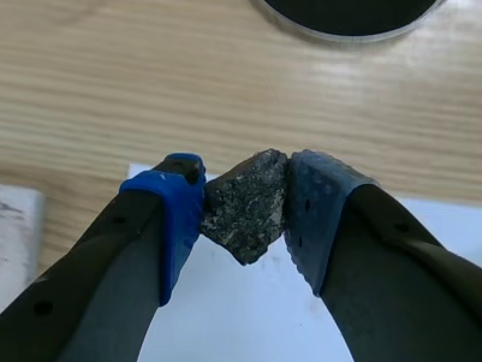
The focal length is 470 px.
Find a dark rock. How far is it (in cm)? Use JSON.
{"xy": [244, 199], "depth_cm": 13.2}
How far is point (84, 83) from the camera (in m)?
0.188
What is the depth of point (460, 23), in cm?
18.1
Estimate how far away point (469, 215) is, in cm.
17.8
